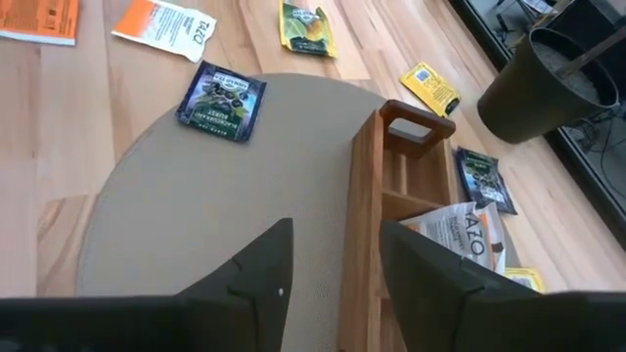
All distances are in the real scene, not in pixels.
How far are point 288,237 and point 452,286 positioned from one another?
4.3cm

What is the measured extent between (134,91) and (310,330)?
24.1 cm

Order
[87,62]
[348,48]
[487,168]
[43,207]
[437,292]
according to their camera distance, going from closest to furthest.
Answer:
[437,292], [43,207], [87,62], [487,168], [348,48]

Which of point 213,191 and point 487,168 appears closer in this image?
point 213,191

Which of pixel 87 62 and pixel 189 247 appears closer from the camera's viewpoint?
pixel 189 247

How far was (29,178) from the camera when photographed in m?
0.214

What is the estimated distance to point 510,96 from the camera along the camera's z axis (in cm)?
37.4

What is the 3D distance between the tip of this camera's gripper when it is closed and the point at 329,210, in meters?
0.168

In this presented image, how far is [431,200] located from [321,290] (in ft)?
0.411

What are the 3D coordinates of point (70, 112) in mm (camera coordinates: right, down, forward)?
(-186, -50, 244)

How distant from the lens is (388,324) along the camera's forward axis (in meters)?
0.237

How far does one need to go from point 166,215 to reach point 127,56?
0.160 m

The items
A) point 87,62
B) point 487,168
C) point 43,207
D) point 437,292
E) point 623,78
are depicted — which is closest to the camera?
point 437,292

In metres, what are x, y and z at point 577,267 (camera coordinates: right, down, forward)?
(0.293, 0.099, 0.345)

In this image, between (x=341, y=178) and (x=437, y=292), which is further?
(x=341, y=178)

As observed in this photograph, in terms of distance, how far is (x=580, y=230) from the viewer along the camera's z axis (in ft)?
1.237

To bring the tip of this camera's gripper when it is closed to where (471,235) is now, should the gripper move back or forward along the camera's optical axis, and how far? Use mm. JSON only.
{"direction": "forward", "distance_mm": 107}

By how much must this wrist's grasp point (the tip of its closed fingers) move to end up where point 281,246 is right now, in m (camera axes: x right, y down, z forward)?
(-0.018, -0.001, -0.029)

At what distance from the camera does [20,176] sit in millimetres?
212

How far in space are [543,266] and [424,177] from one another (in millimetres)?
166

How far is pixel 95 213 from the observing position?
8.51 inches

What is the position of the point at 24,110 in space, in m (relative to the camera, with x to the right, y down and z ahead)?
(-0.212, -0.049, 0.233)

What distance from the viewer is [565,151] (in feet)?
1.407

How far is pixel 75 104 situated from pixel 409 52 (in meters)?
0.391

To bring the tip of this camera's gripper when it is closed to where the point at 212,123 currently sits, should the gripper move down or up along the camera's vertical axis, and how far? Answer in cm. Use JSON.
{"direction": "up", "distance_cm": 6.5}

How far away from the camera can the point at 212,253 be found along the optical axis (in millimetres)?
229

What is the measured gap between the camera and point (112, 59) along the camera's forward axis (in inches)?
10.96
